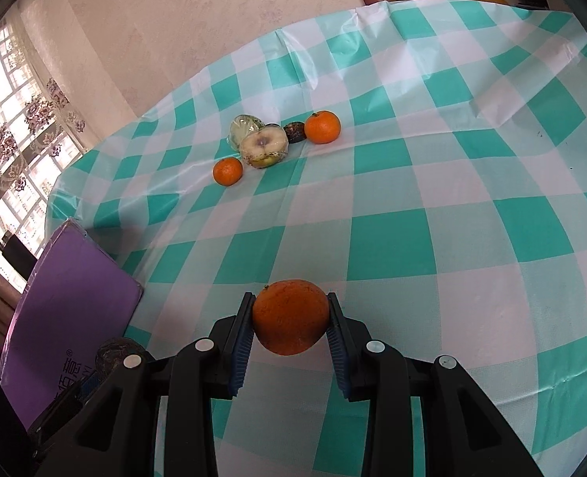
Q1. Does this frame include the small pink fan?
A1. no

Q2. Give a pixel on the checked tablecloth, and its distance along the optical axis in inches. Write 'not visible' for anything that's not in the picture.
A2. [406, 200], 6.6 inches

